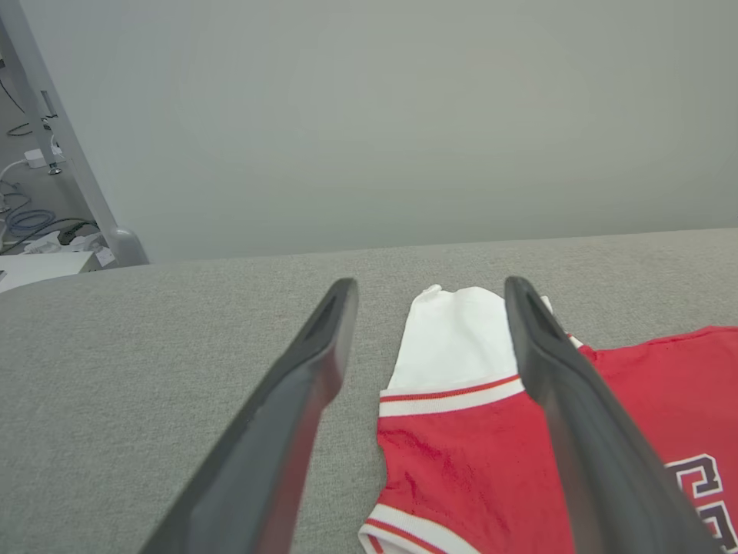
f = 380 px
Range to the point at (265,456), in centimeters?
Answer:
Its depth is about 6.5 cm.
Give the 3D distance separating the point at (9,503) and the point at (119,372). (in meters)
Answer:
Just about 0.092 m.
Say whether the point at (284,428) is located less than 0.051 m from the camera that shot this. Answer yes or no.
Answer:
No.
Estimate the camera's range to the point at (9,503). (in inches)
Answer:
About 8.9 in.
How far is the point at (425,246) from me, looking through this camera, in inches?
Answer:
16.7 in from the camera.
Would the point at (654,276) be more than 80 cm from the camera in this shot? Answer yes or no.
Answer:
No.
